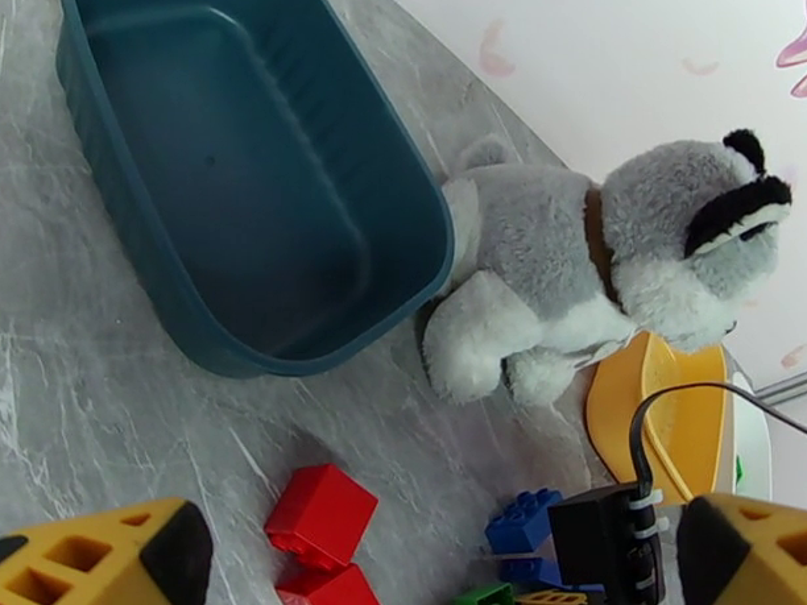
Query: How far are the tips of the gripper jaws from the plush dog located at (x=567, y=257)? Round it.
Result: 8 inches
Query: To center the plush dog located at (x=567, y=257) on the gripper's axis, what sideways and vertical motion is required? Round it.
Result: right 2 inches; down 2 inches
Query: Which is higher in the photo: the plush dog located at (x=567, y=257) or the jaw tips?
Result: the plush dog located at (x=567, y=257)
